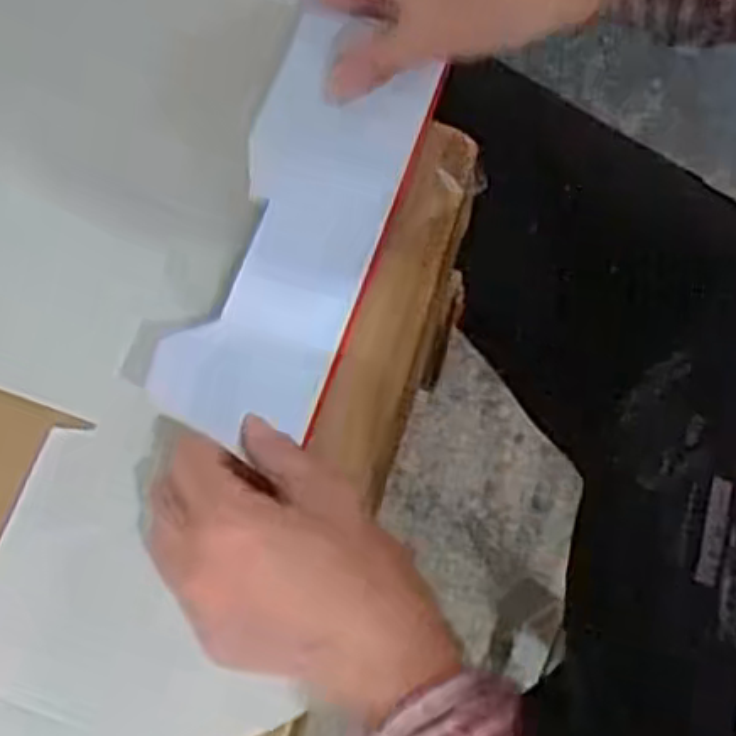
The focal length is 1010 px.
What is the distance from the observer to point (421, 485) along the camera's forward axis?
44.78 inches

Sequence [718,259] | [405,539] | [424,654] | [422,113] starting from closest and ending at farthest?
[424,654], [422,113], [718,259], [405,539]

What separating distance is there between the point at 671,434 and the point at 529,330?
9.7 cm

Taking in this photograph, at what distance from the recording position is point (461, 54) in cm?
45.6

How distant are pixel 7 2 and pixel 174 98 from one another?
3.70 inches

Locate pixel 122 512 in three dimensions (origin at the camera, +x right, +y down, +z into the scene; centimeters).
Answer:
(-10.4, 6.1, 42.6)

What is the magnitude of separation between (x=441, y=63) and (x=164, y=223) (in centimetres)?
17.5

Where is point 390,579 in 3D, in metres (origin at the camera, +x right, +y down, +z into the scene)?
(0.008, 0.077, 0.370)

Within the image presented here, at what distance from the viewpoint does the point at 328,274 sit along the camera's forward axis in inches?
17.82

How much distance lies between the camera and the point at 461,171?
0.48m

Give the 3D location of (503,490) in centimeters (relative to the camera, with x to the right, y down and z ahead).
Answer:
(15.5, 13.9, 116.1)

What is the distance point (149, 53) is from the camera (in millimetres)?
508

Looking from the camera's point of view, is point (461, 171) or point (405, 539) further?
point (405, 539)

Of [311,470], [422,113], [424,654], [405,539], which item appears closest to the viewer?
[424,654]

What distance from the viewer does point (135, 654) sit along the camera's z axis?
416 mm

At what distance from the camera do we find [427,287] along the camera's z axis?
1.581 ft

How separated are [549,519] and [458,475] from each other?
0.11 metres

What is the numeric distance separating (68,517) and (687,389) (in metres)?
0.34

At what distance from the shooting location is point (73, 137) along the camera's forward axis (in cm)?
51.8

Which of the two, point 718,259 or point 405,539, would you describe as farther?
point 405,539

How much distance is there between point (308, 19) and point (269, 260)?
122 mm

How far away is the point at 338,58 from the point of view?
46.4cm

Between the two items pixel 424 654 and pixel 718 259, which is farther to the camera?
pixel 718 259
